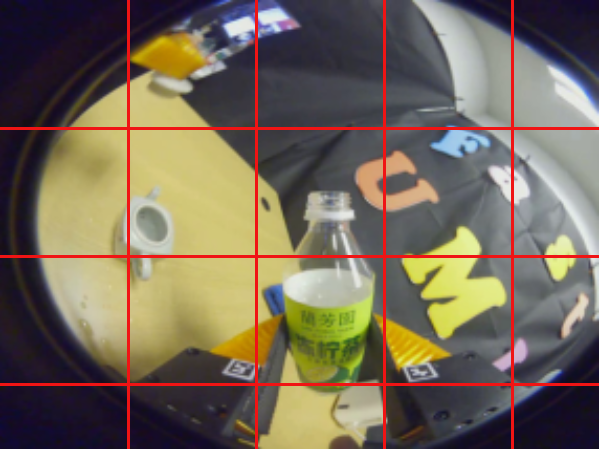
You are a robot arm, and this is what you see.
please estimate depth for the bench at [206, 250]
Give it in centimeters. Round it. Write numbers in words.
Thirty-five centimetres.
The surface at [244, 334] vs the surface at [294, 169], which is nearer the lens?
The surface at [244, 334].
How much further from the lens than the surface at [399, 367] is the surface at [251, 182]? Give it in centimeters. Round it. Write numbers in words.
Sixty-eight centimetres.
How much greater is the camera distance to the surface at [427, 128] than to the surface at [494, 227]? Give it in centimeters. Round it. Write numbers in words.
Forty centimetres.
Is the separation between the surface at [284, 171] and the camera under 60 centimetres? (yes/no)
No.
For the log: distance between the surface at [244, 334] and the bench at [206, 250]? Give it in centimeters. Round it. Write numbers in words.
Twenty-nine centimetres.
